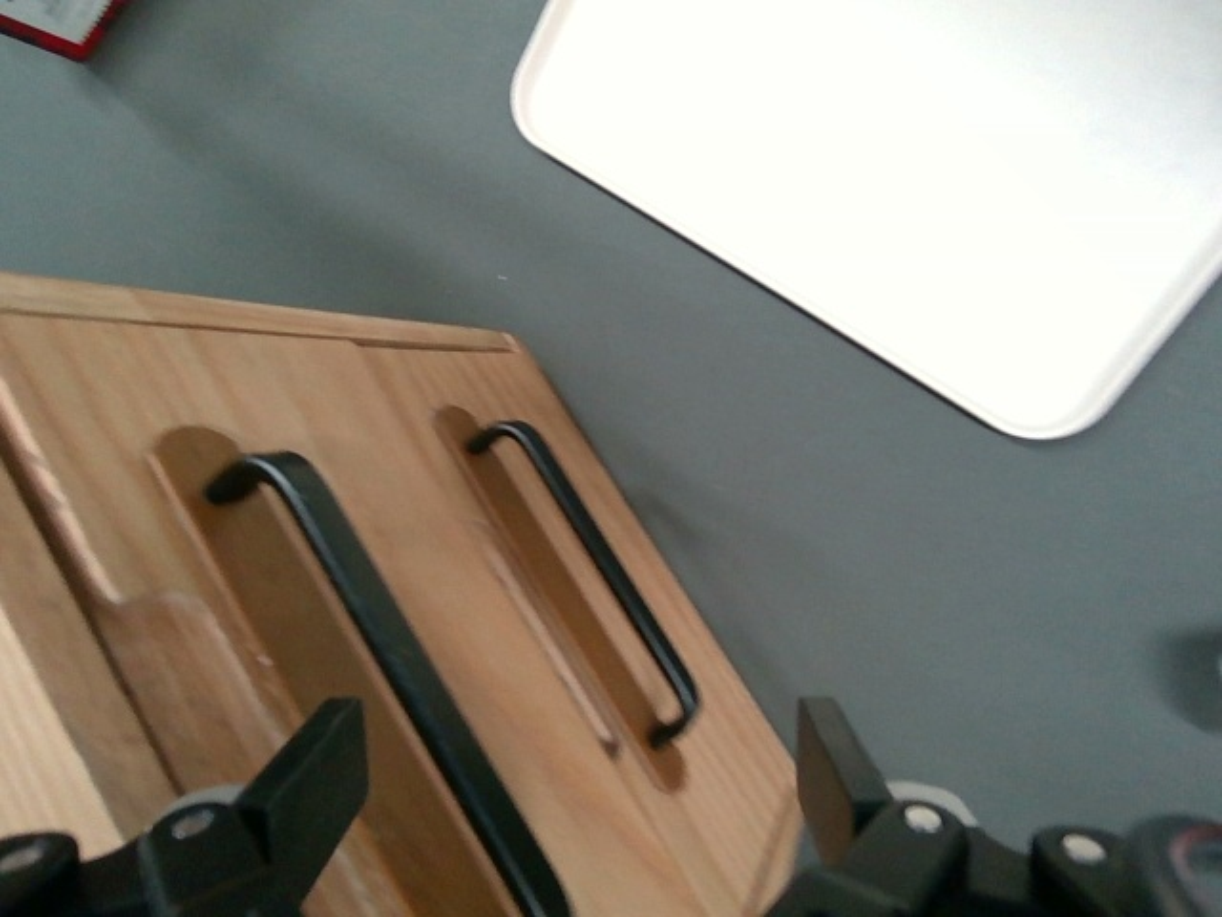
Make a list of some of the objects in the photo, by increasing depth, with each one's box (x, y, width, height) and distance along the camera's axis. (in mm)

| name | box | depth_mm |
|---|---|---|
| wooden drawer cabinet | [0, 277, 800, 638] | 196 |
| white tray | [514, 0, 708, 439] | 373 |

